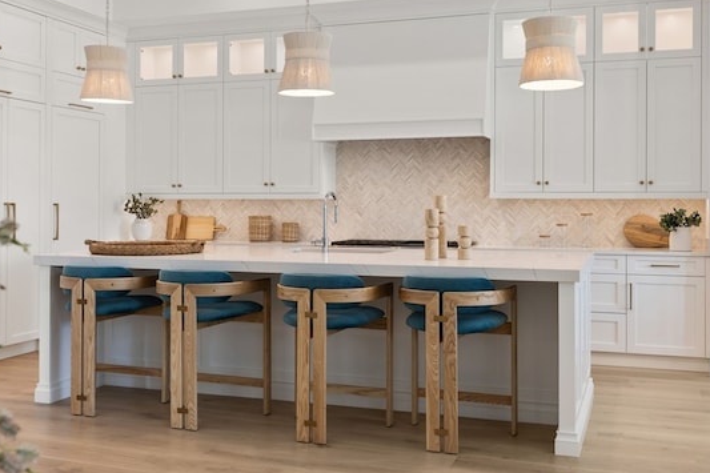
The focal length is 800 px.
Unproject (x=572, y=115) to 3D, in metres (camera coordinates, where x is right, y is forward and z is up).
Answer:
(1.63, 6.01, 0.91)

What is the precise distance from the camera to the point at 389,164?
22.5 feet

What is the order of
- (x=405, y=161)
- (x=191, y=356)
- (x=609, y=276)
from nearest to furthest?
(x=191, y=356)
(x=609, y=276)
(x=405, y=161)

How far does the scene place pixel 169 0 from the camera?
6682 mm

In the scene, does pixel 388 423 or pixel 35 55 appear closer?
pixel 388 423

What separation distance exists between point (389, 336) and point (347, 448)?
627mm

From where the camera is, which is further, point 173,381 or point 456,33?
point 456,33

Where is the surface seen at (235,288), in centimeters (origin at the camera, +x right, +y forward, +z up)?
(-61, 409, -27)

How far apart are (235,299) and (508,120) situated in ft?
8.82

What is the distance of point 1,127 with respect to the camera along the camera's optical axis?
18.9 feet

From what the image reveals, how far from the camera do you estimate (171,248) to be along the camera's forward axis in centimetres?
451

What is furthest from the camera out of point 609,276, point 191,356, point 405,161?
point 405,161

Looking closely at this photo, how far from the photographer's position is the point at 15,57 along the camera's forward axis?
19.3 feet

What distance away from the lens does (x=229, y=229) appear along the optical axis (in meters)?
7.37

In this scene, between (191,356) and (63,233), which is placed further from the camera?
(63,233)

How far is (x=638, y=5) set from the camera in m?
5.83

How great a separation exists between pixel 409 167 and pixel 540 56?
2986 millimetres

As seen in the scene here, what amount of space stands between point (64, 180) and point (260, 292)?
2570 millimetres

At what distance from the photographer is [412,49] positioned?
624 centimetres

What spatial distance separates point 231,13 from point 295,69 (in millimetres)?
2603

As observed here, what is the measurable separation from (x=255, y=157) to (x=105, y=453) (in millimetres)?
3634

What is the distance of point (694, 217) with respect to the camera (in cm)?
575

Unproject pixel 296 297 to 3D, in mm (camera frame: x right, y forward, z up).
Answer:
(-281, 3833, -294)
